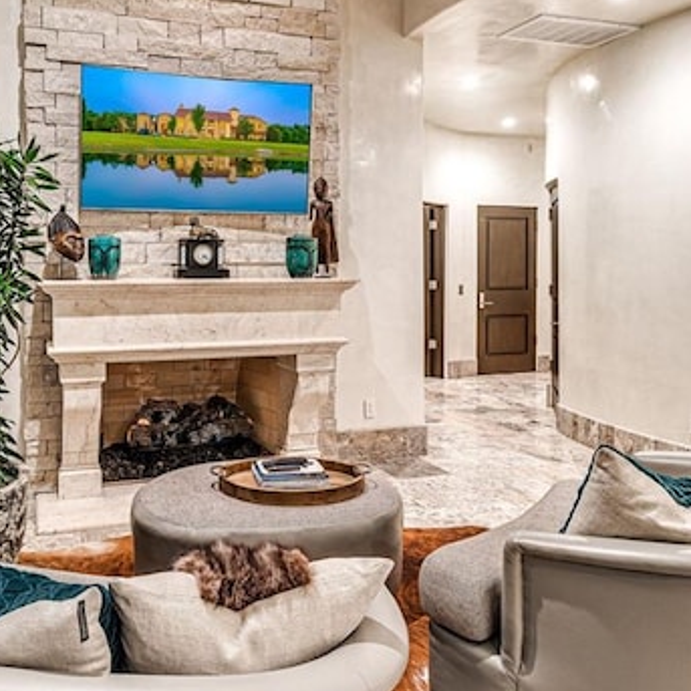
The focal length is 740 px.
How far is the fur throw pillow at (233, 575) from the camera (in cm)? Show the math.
Edges: (172, 566), (311, 577)
Actual size ≈ 22.2 cm
Size in pixels = sqrt((311 - 172)^2 + (577 - 566)^2) = 139 px
Depth = focal length * actual size / size in pixels = 740 * 22.2 / 139 = 118.2 cm
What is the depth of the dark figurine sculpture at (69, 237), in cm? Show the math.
Edges: (51, 216), (82, 258)
Actual size ≈ 28.0 cm
Size in pixels = sqrt((82 - 51)^2 + (258 - 216)^2) = 52 px
Depth = focal length * actual size / size in pixels = 740 * 28.0 / 52 = 398.5 cm
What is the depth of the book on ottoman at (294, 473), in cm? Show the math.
Edges: (252, 472), (326, 470)
Actual size ≈ 27.6 cm
Size in pixels = sqrt((326 - 252)^2 + (472 - 470)^2) = 74 px
Depth = focal length * actual size / size in pixels = 740 * 27.6 / 74 = 276.0 cm
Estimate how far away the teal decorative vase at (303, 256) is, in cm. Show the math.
Edges: (301, 234), (301, 278)
Actual size ≈ 26.8 cm
Size in pixels = 278 - 234 = 44 px
Depth = focal length * actual size / size in pixels = 740 * 26.8 / 44 = 450.7 cm
